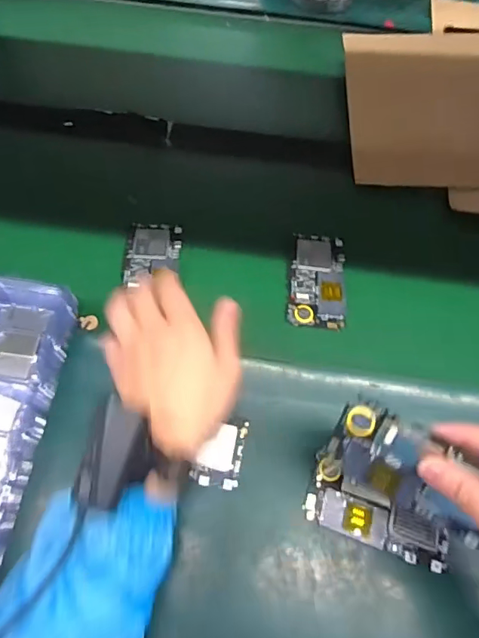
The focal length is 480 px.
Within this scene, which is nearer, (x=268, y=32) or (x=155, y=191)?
(x=155, y=191)

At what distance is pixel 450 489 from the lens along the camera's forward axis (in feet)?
1.145

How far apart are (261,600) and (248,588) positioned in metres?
0.013

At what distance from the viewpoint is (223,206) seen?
0.661 metres

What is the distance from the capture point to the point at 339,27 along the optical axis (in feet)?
2.478

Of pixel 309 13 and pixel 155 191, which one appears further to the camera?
pixel 309 13

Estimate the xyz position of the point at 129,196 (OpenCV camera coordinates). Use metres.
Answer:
(-0.147, -0.163, 0.613)

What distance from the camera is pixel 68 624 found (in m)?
0.314

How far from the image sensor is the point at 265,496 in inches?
18.28

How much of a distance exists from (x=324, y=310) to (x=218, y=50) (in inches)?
24.09

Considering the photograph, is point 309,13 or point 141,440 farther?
point 309,13

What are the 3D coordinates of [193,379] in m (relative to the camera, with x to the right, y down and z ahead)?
(-0.035, 0.044, 0.368)

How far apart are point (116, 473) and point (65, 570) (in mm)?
70

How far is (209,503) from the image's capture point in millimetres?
461

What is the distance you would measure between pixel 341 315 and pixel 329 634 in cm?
28.8

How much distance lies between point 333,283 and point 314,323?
0.057 meters

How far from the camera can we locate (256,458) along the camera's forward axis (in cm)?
47.4

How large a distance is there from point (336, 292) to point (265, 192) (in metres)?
0.208

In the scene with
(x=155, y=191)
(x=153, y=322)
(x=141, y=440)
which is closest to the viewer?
(x=141, y=440)

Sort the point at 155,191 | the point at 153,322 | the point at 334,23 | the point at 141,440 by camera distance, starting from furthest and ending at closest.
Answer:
the point at 334,23 > the point at 155,191 > the point at 153,322 > the point at 141,440

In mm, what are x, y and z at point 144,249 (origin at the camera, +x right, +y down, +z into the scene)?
(-116, -86, 568)

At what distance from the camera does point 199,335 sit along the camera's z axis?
38.8 centimetres

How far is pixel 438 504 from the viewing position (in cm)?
38.6
